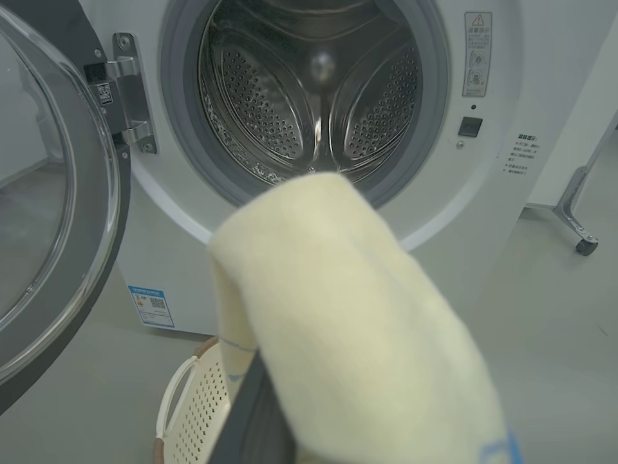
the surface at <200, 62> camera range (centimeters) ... 37
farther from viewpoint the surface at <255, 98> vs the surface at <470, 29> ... surface at <255, 98>
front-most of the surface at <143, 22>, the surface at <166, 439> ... surface at <143, 22>
